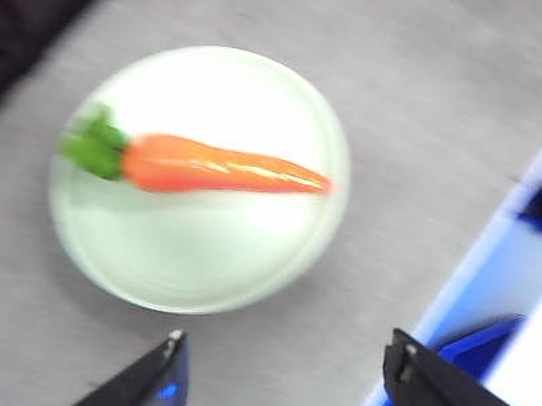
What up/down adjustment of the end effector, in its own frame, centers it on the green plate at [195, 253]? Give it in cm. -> You'd move 9.3 centimetres down.
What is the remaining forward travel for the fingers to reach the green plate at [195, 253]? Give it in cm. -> I'd say 27.6 centimetres.
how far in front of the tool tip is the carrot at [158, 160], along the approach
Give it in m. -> Roughly 0.284 metres.
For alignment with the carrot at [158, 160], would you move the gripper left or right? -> From what I can see, left.
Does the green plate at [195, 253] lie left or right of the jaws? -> For the green plate at [195, 253], it's left.
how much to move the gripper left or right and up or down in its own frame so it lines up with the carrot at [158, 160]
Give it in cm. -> Shift 8.7 centimetres left and 2.9 centimetres down.
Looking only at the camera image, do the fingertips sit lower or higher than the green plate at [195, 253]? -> In the camera image, the fingertips appear lower than the green plate at [195, 253].
